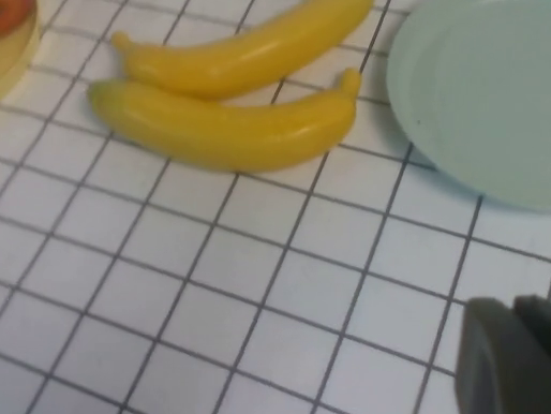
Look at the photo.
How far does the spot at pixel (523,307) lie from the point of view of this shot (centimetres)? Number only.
11.2
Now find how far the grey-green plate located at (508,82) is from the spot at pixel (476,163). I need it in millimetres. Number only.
64
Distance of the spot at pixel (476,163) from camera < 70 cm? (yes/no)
Yes.
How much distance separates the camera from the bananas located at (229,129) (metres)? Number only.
0.392
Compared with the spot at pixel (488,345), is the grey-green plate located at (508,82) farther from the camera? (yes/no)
Yes.
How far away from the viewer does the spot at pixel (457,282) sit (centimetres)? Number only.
36.4
